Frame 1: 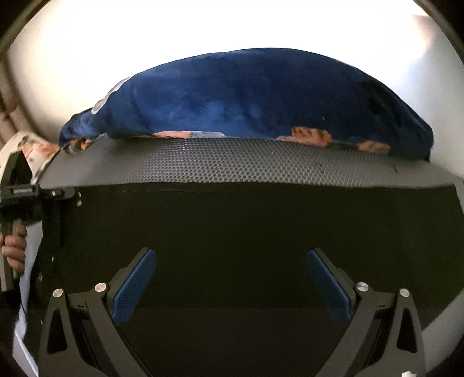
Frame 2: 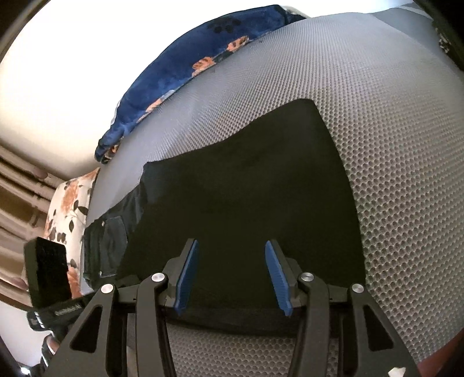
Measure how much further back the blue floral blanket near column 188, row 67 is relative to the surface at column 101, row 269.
70 mm
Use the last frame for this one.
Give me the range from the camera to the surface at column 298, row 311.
62 mm
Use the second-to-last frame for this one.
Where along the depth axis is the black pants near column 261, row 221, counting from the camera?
166 mm
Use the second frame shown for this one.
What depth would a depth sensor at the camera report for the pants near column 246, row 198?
174 mm
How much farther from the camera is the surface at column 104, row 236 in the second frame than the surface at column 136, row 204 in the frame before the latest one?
116 mm
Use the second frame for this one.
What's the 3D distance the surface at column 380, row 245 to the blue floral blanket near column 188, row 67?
493 mm
